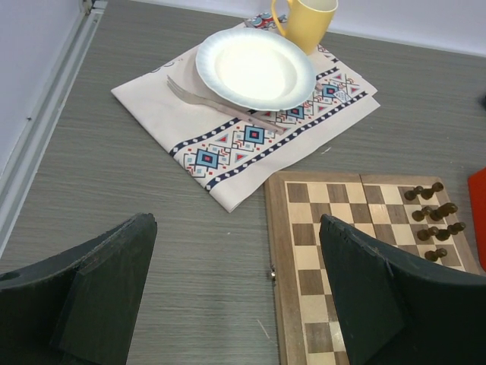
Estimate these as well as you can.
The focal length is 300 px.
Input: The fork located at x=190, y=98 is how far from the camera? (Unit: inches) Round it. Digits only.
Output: 19
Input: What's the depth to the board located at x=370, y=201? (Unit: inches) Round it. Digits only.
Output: 17
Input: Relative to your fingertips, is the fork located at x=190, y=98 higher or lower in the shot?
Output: higher
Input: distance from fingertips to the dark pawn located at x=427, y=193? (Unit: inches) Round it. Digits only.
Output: 16
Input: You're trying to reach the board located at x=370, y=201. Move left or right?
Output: right
